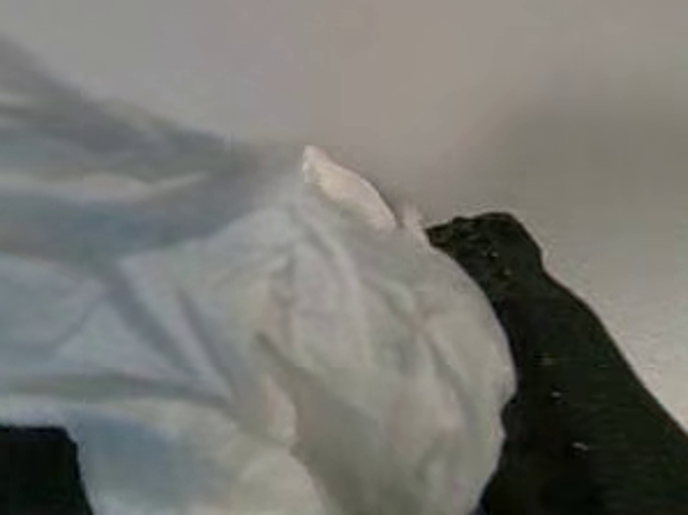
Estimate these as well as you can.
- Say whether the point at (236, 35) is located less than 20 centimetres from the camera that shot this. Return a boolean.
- True
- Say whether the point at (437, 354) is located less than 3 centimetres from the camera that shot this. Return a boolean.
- False
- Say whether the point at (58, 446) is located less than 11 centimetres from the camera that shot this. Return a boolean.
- True
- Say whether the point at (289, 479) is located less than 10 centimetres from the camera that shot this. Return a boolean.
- True
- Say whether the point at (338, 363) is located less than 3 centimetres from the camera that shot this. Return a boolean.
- False
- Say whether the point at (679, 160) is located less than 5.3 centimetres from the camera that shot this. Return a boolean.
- False
